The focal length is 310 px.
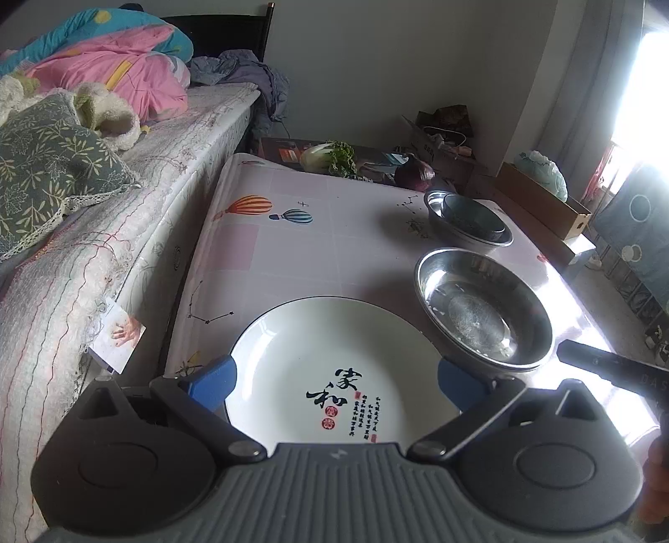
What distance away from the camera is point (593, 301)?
4.926 ft

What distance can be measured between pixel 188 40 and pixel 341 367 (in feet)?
4.433

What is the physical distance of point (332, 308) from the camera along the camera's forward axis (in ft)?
0.941

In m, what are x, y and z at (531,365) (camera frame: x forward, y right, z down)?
(0.271, 0.201, 0.083)

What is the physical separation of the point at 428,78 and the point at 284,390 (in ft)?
6.755

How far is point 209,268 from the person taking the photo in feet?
1.120

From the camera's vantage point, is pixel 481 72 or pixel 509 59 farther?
pixel 481 72

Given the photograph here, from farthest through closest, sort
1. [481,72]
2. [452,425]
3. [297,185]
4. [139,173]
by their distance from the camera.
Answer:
[481,72] > [297,185] > [139,173] > [452,425]

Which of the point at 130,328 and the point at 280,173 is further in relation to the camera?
the point at 280,173

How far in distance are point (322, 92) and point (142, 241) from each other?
1.731m

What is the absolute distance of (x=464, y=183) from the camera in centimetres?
172.9

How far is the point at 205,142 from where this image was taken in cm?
56.1

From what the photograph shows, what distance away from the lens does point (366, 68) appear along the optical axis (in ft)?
5.078

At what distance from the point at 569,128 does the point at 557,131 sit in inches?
3.23

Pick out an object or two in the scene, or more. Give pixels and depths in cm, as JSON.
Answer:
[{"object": "bed", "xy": [125, 201], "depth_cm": 29.3}, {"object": "white plate", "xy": [326, 359], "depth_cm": 26.7}, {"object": "shallow steel bowl", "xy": [481, 308], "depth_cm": 37.6}, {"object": "cabbage", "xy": [330, 157], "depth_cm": 65.4}]

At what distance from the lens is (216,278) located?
32.6 cm

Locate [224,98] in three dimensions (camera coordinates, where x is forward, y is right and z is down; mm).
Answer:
(861, -376, -627)

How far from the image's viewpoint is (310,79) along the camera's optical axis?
1.573 meters
